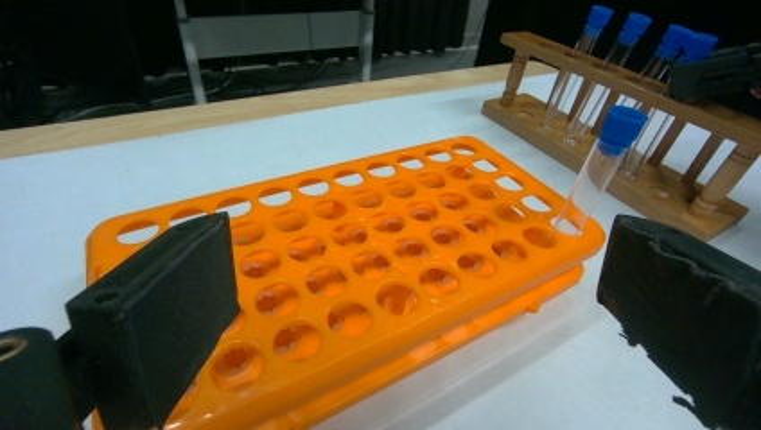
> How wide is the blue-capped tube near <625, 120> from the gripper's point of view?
15 millimeters
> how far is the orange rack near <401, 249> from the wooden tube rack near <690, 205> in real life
258 millimeters
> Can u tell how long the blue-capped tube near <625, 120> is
69 millimeters
